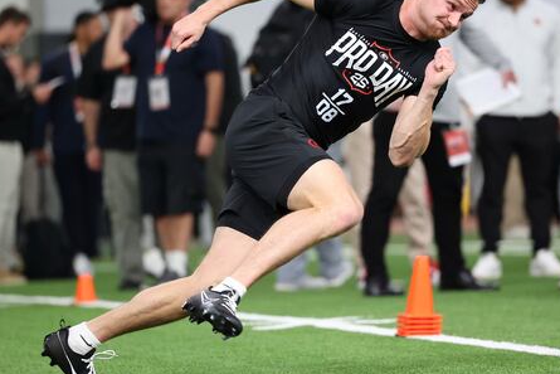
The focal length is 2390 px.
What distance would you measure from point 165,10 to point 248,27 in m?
14.6

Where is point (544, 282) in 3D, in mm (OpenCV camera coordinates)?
(1790, 648, 16182)

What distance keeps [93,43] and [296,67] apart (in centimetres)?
889

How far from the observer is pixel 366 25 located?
9.22 metres

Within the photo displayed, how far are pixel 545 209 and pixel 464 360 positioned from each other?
7.67 meters

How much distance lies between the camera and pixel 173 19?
1655cm

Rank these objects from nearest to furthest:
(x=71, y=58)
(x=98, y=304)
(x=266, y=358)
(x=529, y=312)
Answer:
1. (x=266, y=358)
2. (x=529, y=312)
3. (x=98, y=304)
4. (x=71, y=58)

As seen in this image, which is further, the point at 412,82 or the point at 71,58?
the point at 71,58

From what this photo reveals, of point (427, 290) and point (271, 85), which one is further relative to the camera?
point (427, 290)

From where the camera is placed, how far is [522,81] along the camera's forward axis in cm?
1730

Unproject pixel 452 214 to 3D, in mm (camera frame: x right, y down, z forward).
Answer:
(1081, 174, 14991)

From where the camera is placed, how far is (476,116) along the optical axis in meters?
16.5

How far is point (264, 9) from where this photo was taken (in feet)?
102

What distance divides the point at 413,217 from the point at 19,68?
8203 millimetres

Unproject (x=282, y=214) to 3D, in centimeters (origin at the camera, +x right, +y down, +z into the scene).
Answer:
(1, 11, 907)

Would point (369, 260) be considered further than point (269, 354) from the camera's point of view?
Yes

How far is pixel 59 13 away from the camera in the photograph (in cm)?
2721

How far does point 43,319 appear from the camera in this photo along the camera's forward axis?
1383 centimetres

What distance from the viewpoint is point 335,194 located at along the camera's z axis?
851 cm

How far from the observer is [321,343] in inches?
437

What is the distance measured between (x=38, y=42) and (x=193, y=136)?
35.5 feet

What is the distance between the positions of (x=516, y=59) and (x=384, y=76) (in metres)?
8.60

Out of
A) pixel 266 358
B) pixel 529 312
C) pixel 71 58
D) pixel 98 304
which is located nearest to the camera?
pixel 266 358
